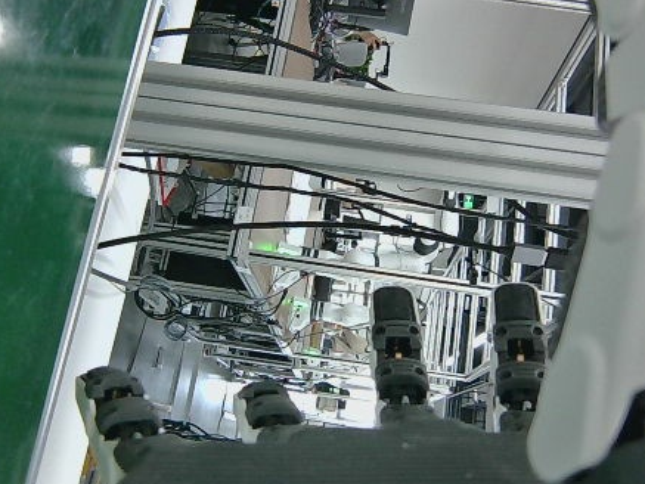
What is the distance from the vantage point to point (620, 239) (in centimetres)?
14.0

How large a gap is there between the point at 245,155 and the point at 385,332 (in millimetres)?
204

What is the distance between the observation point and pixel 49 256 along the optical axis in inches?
11.42

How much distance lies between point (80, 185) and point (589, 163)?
0.333m

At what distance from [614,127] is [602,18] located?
0.115 ft

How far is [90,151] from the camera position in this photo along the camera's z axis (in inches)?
12.60

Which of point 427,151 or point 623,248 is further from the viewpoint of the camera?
point 427,151

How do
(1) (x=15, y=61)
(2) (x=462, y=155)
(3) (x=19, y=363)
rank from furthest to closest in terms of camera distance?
(2) (x=462, y=155) > (3) (x=19, y=363) > (1) (x=15, y=61)

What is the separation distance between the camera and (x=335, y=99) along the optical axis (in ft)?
1.542

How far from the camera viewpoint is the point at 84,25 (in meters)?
0.289

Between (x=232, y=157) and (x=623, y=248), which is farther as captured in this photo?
(x=232, y=157)

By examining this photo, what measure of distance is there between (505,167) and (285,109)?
0.156m

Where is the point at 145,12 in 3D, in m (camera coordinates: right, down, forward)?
(-0.095, -0.123, 0.368)

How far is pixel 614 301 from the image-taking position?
0.138 metres

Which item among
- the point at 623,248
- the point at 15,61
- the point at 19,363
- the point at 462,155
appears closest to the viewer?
the point at 623,248

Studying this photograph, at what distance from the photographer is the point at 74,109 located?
0.293m

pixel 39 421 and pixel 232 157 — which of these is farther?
pixel 232 157

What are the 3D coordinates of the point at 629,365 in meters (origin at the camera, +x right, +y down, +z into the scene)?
(0.060, 0.024, 0.132)

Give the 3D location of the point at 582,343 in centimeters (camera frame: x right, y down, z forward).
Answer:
(5.4, 2.1, 14.1)

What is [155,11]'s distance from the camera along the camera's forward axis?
38.8cm

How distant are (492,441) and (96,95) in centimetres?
24.3

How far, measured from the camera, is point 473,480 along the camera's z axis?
0.136 meters

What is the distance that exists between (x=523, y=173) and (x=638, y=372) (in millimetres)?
354
